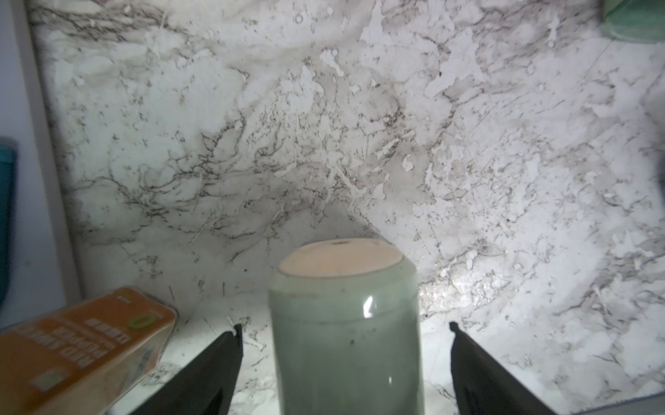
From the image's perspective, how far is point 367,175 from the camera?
0.492 feet

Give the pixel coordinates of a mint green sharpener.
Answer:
[346,359]

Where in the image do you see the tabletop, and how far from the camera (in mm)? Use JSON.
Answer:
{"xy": [360, 125], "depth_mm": 149}

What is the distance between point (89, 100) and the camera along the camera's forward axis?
149 millimetres

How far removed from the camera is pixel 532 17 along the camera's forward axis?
146mm

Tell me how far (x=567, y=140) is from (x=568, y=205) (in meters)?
0.04

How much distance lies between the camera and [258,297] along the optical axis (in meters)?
0.15

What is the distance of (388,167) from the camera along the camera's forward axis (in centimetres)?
15.0

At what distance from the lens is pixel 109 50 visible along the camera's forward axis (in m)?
0.15

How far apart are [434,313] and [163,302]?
179 millimetres

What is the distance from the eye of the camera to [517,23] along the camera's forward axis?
0.479ft

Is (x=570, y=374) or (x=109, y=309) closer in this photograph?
(x=109, y=309)

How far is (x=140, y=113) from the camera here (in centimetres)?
14.9

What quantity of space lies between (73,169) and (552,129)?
1.020 ft

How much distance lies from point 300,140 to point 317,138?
0.035ft

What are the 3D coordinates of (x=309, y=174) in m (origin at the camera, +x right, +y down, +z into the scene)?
(-0.019, -0.023, 0.150)

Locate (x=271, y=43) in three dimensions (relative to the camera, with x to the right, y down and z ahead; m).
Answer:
(-0.044, -0.100, 0.147)
